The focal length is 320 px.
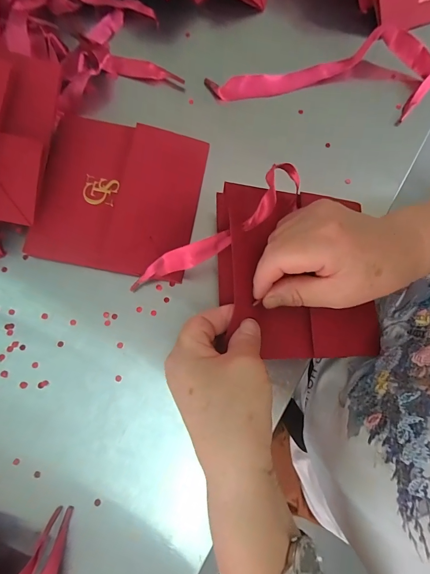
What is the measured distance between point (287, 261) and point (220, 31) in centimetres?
33.0

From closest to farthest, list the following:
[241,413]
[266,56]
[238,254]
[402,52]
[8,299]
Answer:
[241,413]
[238,254]
[8,299]
[402,52]
[266,56]

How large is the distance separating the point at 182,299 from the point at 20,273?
5.74 inches

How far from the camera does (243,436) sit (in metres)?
0.172

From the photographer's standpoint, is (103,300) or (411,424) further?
(103,300)

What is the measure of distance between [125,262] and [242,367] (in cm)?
14.6

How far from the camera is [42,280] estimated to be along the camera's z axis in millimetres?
281

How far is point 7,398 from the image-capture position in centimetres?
26.1

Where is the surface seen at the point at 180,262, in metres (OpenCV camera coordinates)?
(-0.029, -0.020, 0.262)

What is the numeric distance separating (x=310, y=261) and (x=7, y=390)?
26.0 centimetres

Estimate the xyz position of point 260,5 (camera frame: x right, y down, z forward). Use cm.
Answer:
(4.8, -30.2, 34.0)

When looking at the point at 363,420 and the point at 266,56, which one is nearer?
the point at 363,420

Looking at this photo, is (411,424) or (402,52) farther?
(402,52)

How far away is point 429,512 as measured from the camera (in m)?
0.149

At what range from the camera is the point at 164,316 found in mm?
277

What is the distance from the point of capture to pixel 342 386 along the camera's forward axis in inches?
10.88

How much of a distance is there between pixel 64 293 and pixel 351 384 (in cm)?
25.7

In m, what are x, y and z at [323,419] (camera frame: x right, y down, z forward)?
(0.093, 0.113, 0.271)

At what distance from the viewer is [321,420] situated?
0.272 meters

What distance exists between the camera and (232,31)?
0.373 meters

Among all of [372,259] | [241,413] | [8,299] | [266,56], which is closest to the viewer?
[241,413]

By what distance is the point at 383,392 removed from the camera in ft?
0.727
